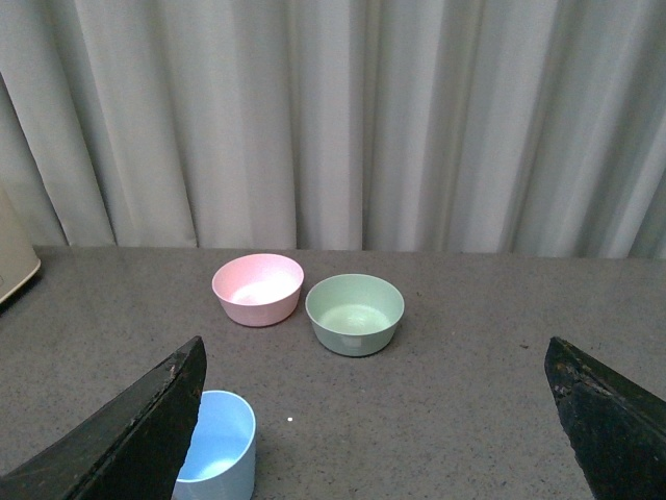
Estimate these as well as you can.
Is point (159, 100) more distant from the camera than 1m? No
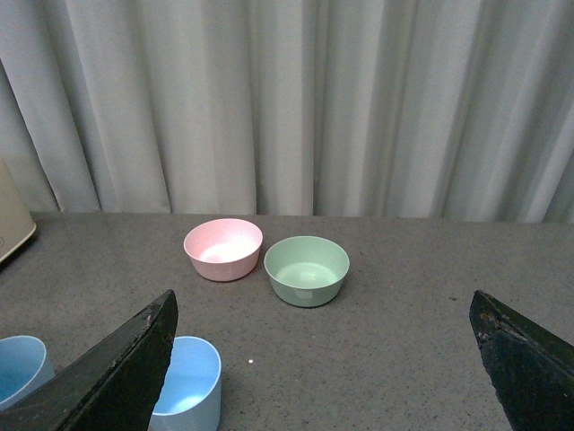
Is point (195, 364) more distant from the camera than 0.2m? Yes
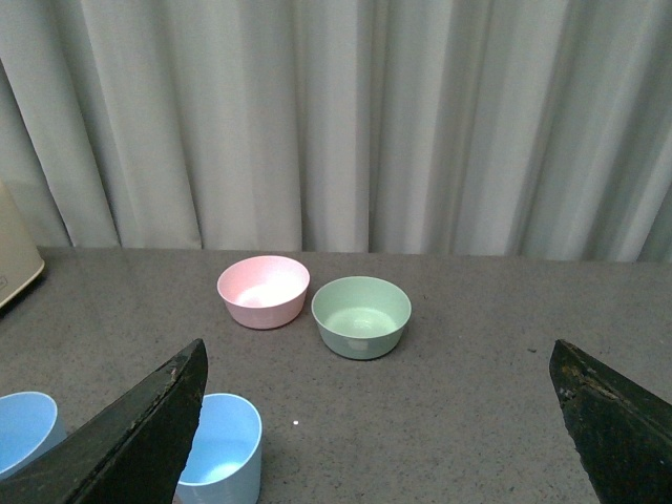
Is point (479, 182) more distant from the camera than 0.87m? No
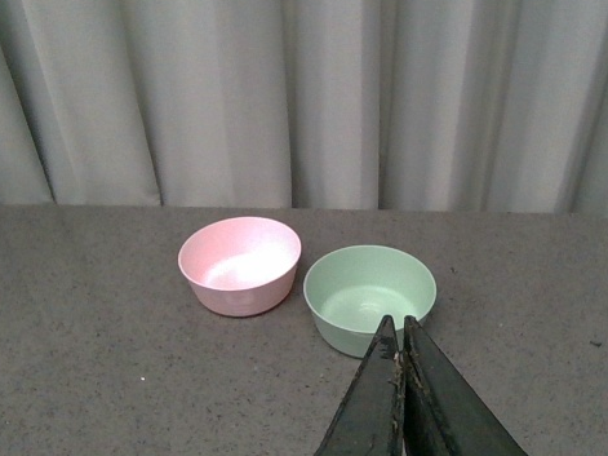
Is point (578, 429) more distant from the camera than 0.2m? Yes
